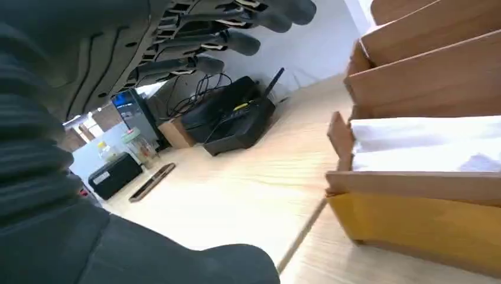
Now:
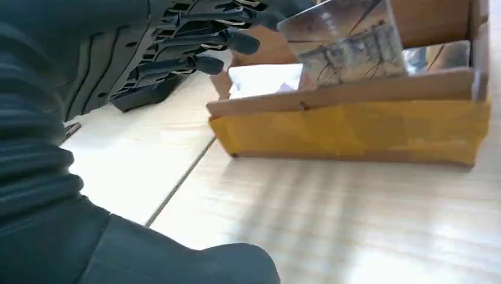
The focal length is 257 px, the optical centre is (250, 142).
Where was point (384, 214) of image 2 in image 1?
out of view
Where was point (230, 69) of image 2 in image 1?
[354, 121]
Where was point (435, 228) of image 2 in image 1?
out of view
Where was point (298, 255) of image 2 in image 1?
out of view
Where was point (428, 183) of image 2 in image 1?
out of view
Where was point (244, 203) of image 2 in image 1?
out of view
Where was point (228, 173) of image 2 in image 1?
[355, 269]
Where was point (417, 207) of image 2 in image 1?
out of view
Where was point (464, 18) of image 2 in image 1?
out of view
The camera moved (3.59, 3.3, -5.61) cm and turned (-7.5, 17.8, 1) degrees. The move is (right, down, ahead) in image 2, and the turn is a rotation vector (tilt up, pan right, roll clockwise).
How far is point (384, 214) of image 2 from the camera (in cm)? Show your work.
In image 1: out of view, so can't triangulate
Estimated depth ≈ 15.9 cm
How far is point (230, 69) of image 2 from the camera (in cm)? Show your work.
In image 1: (354, 121)
Lens distortion: small
Corrected for the turn = (354, 121) rotated by (7.5, -17.8, -1) degrees = (269, 88)
Disparity in x = 269 - 230 = 39 px
Pixels from centre = 269 - 250 = 19 px
Depth = (focal length · move right - pixels from centre · move ahead) / disparity = (257 · 3.59 - 19 · (-5.61)) / 39 = (922.63 - (-106.59)) / 39 = 1029.22 / 39 = 26.4 cm
